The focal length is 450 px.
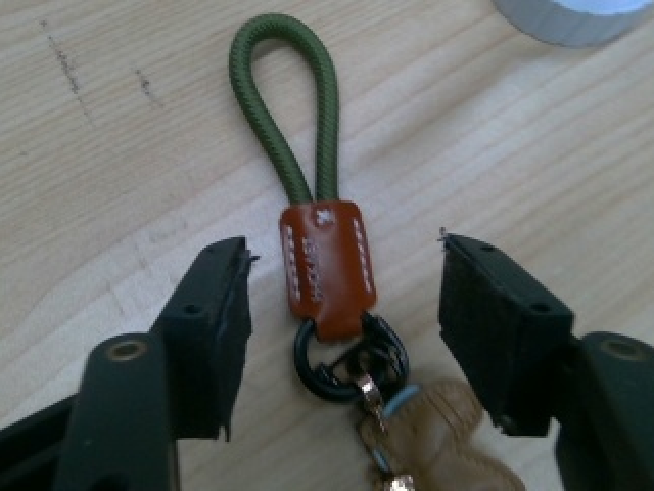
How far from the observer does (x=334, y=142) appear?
0.458 ft

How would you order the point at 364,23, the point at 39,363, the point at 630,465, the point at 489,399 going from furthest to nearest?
the point at 364,23, the point at 39,363, the point at 489,399, the point at 630,465

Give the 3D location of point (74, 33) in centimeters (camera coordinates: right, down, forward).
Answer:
(-8.5, -7.1, 14.3)

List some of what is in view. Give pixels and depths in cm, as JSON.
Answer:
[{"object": "keychain", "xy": [328, 269], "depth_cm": 12.8}]

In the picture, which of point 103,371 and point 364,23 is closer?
point 103,371

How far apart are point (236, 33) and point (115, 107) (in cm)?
4.6

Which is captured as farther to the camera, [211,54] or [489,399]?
[211,54]

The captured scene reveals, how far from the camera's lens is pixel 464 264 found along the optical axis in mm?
91

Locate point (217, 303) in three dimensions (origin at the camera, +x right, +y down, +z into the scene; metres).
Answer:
(-0.019, 0.010, 0.075)

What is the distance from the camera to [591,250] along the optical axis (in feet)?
0.47

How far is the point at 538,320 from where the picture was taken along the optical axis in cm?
7.1

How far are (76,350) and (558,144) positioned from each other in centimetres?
16.5

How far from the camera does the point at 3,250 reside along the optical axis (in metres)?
0.13

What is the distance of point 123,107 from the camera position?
5.52 inches

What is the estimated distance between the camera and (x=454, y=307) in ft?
0.31

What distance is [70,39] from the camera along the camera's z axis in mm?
142

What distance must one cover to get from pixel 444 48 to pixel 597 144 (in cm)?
5.9

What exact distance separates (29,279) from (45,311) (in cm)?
1.1
